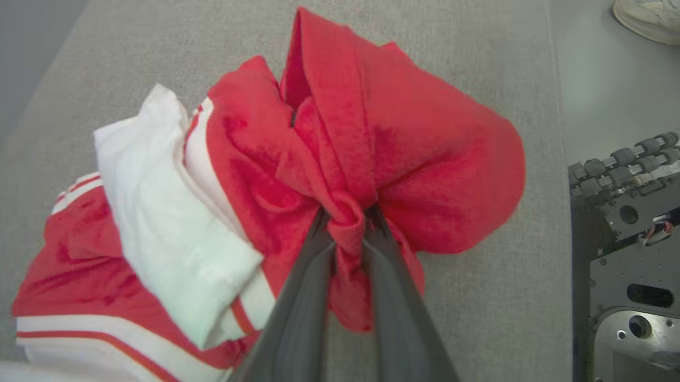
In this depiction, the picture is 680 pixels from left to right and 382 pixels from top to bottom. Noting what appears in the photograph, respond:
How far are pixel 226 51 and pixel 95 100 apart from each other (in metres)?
0.110

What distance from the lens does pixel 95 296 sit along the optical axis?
112 mm

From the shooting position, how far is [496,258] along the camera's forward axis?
15.2 centimetres

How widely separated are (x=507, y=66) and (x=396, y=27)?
0.090m

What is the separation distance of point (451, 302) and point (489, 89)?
0.150m

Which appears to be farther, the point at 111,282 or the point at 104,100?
the point at 104,100

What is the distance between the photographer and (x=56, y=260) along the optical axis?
11.4cm

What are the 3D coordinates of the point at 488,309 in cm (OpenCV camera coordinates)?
(8.5, 7.2, 14.3)

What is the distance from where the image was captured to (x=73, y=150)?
0.180 m

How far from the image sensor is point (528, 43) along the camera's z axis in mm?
199

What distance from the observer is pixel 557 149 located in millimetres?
177

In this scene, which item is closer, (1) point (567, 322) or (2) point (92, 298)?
(2) point (92, 298)

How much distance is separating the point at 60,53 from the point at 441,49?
13.41 inches

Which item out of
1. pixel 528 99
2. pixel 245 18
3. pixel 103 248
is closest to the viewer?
pixel 103 248

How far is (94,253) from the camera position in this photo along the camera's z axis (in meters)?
0.109

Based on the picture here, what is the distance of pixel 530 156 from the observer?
0.569 ft

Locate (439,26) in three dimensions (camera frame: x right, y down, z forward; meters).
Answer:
(0.080, -0.124, 0.201)

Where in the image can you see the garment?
[404,158]
